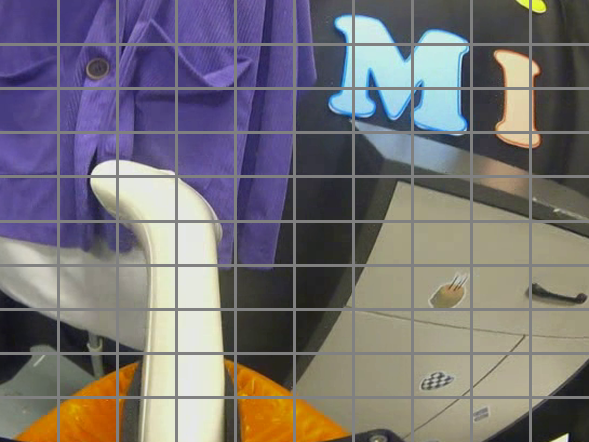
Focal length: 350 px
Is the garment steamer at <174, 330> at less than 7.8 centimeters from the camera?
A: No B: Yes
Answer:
A: No
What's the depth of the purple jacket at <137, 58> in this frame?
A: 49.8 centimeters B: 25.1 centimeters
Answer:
B: 25.1 centimeters
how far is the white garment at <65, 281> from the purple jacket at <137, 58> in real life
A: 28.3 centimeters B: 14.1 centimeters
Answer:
A: 28.3 centimeters
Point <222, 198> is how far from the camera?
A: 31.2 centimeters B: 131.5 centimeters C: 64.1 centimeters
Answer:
A: 31.2 centimeters
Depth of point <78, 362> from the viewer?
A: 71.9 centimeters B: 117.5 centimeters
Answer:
B: 117.5 centimeters
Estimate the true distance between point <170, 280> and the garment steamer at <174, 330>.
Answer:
2.3 centimeters.
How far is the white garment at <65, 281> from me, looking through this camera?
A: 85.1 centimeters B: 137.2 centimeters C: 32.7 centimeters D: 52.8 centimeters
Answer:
C: 32.7 centimeters
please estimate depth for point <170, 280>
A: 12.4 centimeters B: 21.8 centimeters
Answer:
A: 12.4 centimeters
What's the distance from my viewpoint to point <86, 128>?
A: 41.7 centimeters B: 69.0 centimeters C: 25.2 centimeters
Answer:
C: 25.2 centimeters
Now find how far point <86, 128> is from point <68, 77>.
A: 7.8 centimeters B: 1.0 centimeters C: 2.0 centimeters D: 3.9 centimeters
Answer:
A: 7.8 centimeters
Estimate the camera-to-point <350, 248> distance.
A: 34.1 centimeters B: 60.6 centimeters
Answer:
A: 34.1 centimeters
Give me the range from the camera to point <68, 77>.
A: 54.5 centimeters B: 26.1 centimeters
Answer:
B: 26.1 centimeters
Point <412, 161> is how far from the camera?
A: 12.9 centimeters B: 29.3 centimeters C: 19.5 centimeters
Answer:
B: 29.3 centimeters
